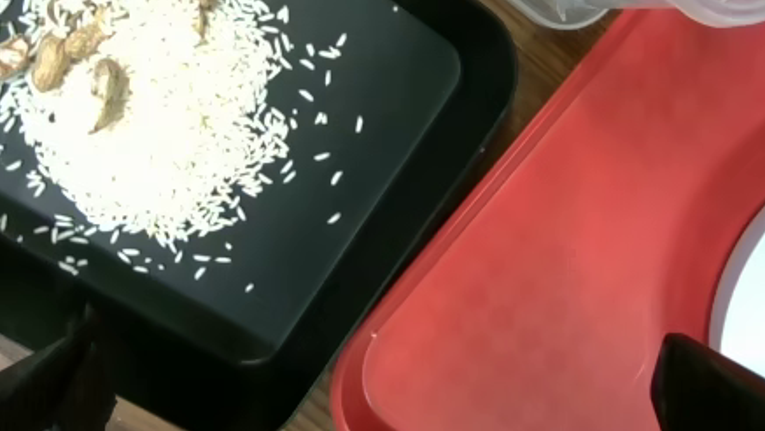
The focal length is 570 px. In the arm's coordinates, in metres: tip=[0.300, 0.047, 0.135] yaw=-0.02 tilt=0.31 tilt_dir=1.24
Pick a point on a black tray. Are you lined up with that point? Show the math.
Black tray: at (219, 347)
Spot straight below the gripper: (347, 189)
Error right in the image ≈ -0.056 m
Error up in the image ≈ -0.070 m
Image right, in the arm's axes = (cos(yaw), sin(yaw)) = (cos(-0.02), sin(-0.02)) = (1.000, -0.020)
Image up, in the arm's axes = (-sin(yaw), cos(yaw)) = (0.020, 1.000)
Move = error right × image right + error up × image up = -0.056 × (1.000, -0.020) + (-0.070) × (0.020, 1.000) = (-0.057, -0.069) m
Goal = tip + move = (0.300, 0.047) + (-0.057, -0.069) = (0.243, -0.022) m
Length of the move = √((-0.057)² + (-0.069)²) = 0.089 m
Lined up (within 0.02 m)? 0.089 ≥ 0.02, so no
